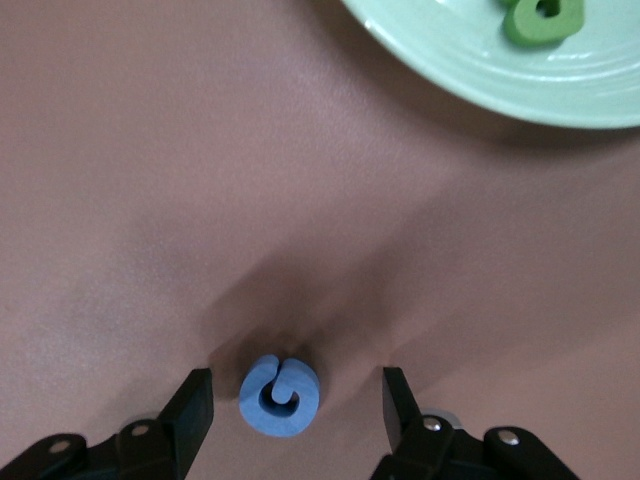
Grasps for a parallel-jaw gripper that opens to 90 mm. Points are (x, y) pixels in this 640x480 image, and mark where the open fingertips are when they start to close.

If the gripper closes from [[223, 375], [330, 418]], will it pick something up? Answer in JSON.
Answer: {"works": true}

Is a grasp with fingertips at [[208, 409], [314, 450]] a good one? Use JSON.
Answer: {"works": false, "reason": "slips"}

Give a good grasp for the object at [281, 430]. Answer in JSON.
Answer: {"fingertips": [[217, 384], [343, 398]]}

